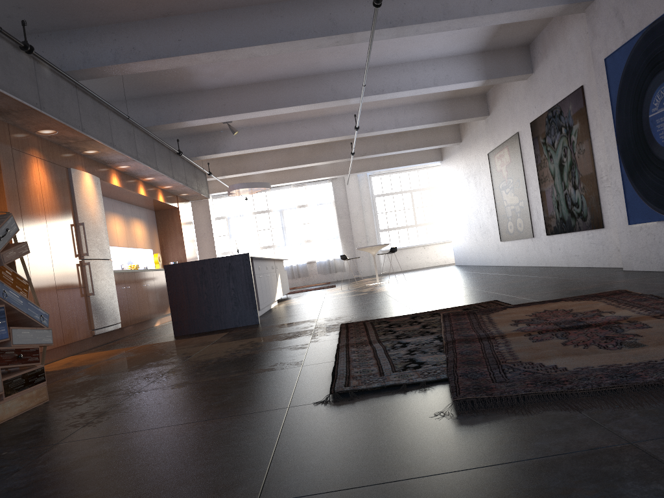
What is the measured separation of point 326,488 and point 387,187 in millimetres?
20460

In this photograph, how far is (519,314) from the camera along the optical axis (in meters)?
4.55

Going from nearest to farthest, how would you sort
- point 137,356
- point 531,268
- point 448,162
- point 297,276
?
point 137,356
point 531,268
point 448,162
point 297,276

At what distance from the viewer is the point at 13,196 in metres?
6.23

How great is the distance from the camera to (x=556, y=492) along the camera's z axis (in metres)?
1.44

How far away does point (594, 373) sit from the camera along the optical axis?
7.89 ft

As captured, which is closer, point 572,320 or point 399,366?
point 399,366

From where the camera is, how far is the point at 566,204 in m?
9.59

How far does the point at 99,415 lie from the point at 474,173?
13.1 meters

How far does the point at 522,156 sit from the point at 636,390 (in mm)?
9782

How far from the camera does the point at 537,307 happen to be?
4.87m

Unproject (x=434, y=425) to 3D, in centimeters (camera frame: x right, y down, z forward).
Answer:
(29, 61, 212)

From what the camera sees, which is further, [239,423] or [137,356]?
[137,356]

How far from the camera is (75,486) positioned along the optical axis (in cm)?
204

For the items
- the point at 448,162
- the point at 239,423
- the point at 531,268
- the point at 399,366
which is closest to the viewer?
the point at 239,423

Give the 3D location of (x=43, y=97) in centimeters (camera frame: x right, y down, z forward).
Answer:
(-339, -177, 621)

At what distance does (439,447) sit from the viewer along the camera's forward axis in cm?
189

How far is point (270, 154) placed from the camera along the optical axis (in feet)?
51.8

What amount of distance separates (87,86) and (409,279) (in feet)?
26.1

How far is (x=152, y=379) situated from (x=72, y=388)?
0.68 metres

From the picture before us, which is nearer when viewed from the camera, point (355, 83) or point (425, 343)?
point (425, 343)

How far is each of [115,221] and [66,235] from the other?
132 inches

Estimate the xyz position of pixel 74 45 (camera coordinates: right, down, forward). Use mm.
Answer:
(-3460, -2650, 7051)
